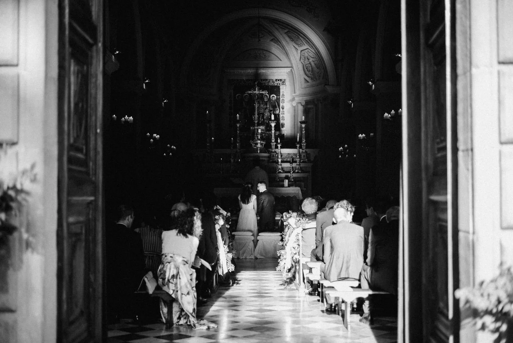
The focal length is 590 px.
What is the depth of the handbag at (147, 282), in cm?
709.0
